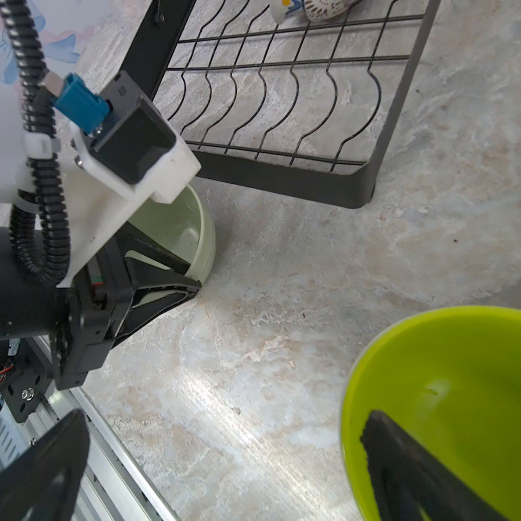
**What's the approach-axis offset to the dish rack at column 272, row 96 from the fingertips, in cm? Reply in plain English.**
Along the gripper's pointing direction, the dish rack at column 272, row 96 lies ahead of the fingertips by 29.1 centimeters.

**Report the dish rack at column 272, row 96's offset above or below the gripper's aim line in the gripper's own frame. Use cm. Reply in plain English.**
The vertical component of the dish rack at column 272, row 96's offset from the gripper axis, in the wrist image, is 9.5 centimeters up.

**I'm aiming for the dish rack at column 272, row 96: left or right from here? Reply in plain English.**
Measured against the claw, the dish rack at column 272, row 96 lies right.

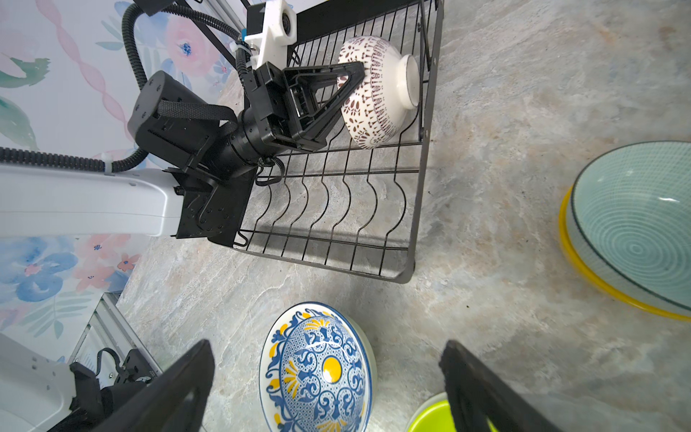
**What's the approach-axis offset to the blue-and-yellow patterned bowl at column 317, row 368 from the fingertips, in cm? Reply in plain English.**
Along the gripper's pointing direction, the blue-and-yellow patterned bowl at column 317, row 368 lies ahead of the fingertips by 10.8 centimeters.

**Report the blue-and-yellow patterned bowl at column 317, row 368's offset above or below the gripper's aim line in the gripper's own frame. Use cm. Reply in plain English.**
The vertical component of the blue-and-yellow patterned bowl at column 317, row 368's offset from the gripper axis, in the wrist image, is 17.3 centimeters down.

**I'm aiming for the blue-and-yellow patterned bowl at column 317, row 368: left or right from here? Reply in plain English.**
Measured against the claw, the blue-and-yellow patterned bowl at column 317, row 368 lies left.

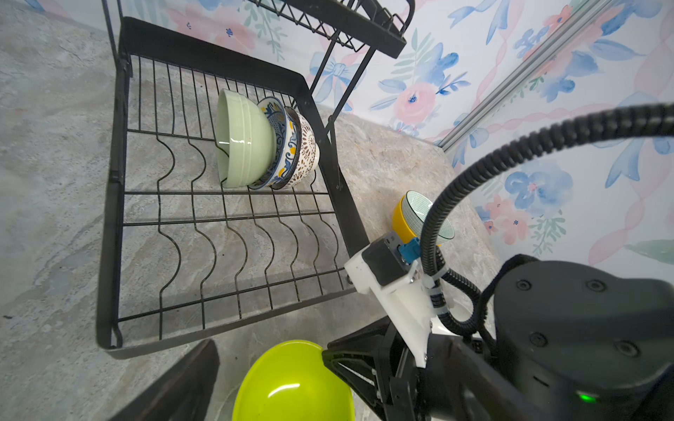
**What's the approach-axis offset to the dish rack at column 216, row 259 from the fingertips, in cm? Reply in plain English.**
Along the gripper's pointing direction, the dish rack at column 216, row 259 lies ahead of the fingertips by 16.9 centimeters.

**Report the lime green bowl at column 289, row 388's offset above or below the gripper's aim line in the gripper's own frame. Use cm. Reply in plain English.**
The vertical component of the lime green bowl at column 289, row 388's offset from the gripper axis, in the wrist image, is 17.8 centimeters down.

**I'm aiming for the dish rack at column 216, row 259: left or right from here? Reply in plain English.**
Measured against the claw, the dish rack at column 216, row 259 lies left.

